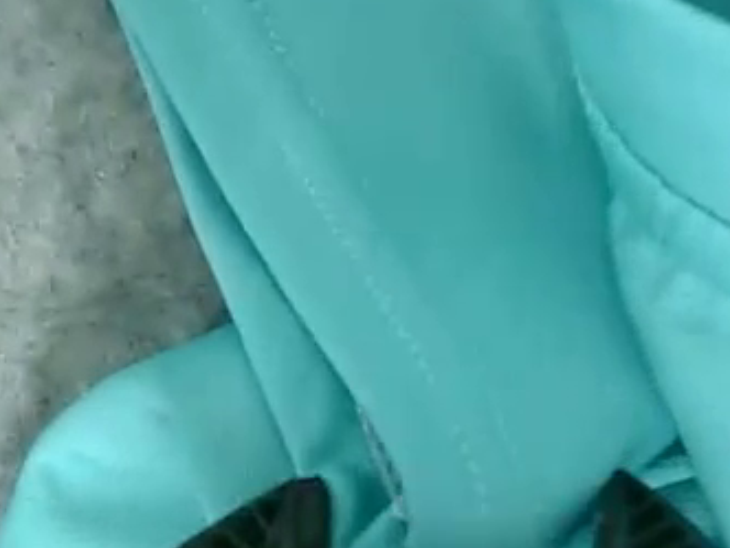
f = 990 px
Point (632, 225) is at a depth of 4.8in.
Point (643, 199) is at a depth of 4.6in.
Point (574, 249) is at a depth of 5.3in.
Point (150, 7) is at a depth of 5.5in.
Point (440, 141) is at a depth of 5.4in.
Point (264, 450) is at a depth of 5.6in.
